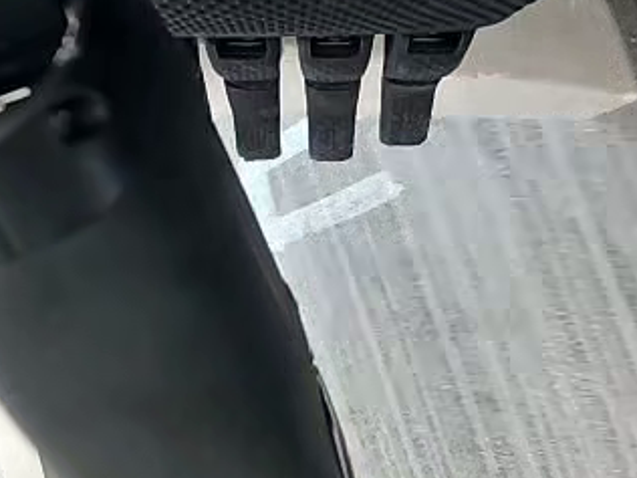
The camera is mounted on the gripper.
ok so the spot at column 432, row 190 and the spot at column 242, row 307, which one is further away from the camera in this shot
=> The spot at column 432, row 190
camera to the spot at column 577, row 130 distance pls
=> Approx. 25.3 inches
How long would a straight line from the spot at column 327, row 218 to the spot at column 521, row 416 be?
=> Approx. 14.2 inches
